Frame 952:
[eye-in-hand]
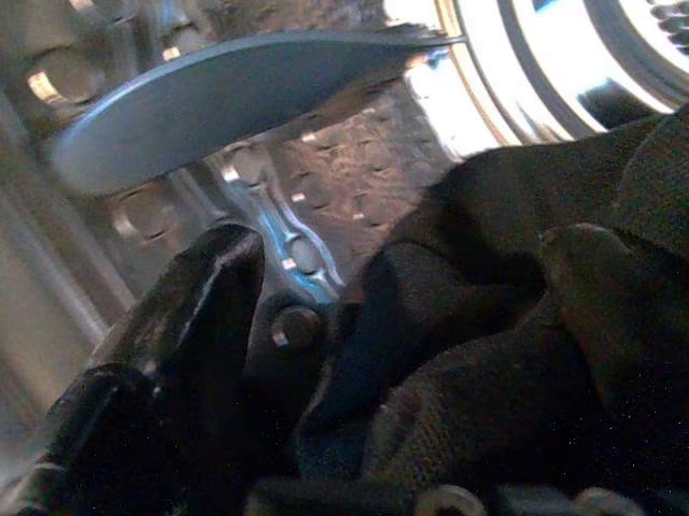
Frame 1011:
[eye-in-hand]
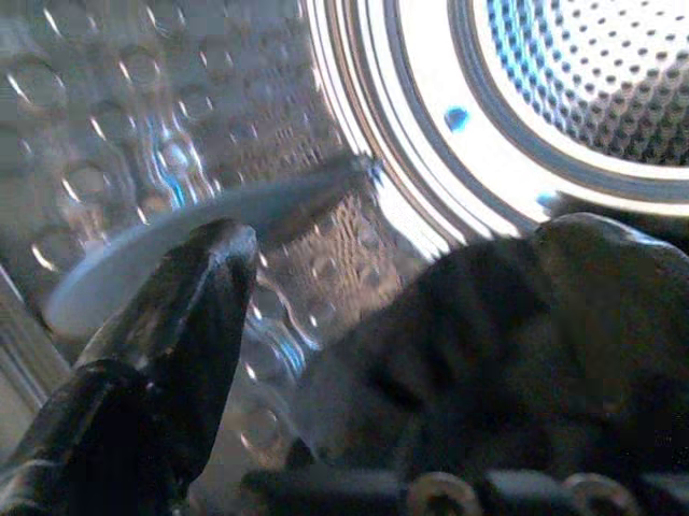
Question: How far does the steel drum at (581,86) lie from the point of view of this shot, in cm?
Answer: 37.6 cm

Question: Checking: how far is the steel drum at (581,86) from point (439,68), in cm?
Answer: 12.3 cm

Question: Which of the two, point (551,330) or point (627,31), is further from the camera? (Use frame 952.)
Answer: point (627,31)

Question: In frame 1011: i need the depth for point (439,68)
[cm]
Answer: 40.5 cm

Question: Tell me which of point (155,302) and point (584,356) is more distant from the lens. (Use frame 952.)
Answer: point (584,356)

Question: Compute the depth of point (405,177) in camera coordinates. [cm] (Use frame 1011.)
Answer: 43.2 cm

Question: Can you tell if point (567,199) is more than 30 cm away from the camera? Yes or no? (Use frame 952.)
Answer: no

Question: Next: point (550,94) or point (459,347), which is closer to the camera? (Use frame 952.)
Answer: point (459,347)

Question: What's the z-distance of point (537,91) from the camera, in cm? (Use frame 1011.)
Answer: 39.1 cm

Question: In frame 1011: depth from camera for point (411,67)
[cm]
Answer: 40.7 cm

